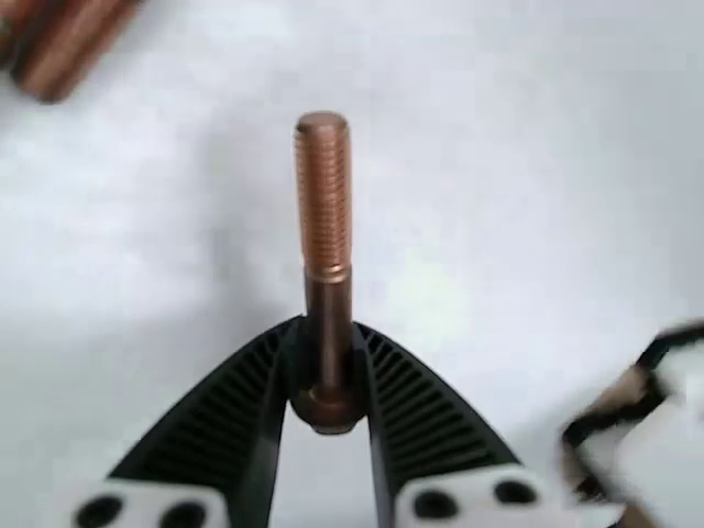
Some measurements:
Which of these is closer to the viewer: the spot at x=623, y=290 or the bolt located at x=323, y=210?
The bolt located at x=323, y=210.
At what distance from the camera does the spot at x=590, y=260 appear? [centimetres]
17.7 cm.
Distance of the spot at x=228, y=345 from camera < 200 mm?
Yes.
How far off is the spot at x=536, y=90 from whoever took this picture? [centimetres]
13.1 cm.
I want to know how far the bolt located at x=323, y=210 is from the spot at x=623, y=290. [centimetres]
14.8 cm.
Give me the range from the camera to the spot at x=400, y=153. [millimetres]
130 mm.
